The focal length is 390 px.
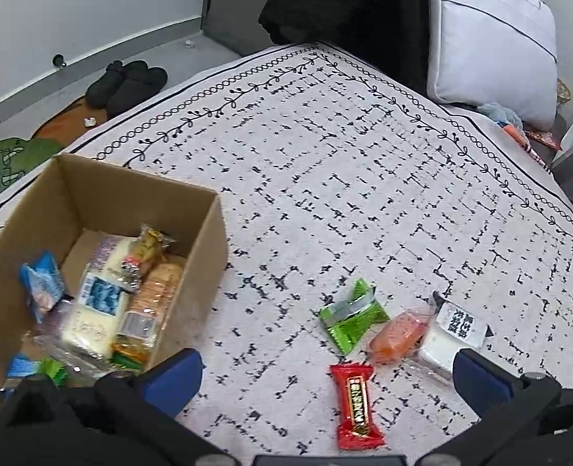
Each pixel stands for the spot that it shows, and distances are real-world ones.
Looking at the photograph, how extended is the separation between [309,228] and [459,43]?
0.384 m

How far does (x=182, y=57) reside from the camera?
1.352 metres

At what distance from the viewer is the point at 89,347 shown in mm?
233

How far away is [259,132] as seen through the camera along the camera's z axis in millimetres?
442

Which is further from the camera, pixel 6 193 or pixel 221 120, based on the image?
pixel 221 120

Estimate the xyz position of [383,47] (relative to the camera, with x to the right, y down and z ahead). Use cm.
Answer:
(14.5, -29.5, 54.6)

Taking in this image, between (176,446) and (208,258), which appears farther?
(208,258)

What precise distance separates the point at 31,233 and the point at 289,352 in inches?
9.21

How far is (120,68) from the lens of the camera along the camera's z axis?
1.123 m

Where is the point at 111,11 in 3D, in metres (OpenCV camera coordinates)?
(-0.643, -0.794, 1.109)

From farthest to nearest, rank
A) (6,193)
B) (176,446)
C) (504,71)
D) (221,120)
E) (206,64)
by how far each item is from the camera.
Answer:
(206,64) > (504,71) > (221,120) > (6,193) > (176,446)

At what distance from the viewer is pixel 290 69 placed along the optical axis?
0.534 m

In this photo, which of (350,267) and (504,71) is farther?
(504,71)

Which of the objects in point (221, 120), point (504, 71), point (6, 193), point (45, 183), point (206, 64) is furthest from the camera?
point (206, 64)

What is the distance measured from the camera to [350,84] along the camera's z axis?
0.533m

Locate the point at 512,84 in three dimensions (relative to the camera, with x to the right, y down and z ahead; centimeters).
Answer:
(37.8, -26.5, 54.5)

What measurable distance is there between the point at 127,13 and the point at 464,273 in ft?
4.619

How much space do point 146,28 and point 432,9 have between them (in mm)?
1200

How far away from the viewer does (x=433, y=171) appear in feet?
1.502

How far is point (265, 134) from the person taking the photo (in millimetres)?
441

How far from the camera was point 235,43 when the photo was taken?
1.416 m

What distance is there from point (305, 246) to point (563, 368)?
1.003ft

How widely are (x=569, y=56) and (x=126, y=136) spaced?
2.998 feet
